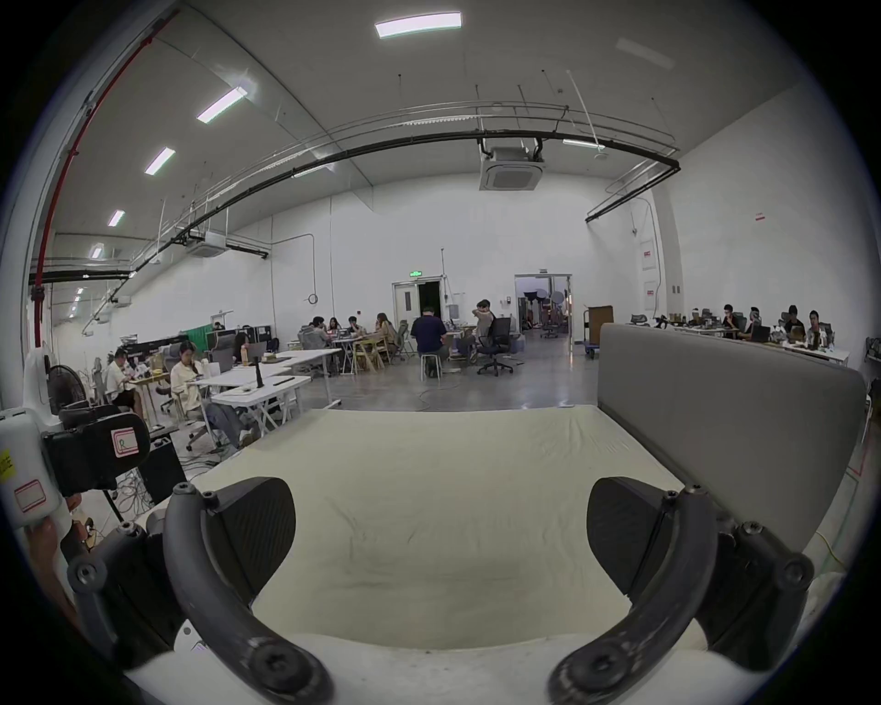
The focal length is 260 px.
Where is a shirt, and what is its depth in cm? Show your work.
Location: (429, 329)
Edges: (422, 316), (436, 351)
Size in pixels = sqrt((436 - 422)^2 + (351 - 316)^2) = 38 px
Actual size: about 60.1 cm
Depth = focal length * actual size / size in pixels = 260 * 60.1 / 38 = 411.2 cm
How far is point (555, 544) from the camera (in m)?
0.533
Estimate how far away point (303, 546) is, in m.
0.551
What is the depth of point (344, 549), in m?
0.565
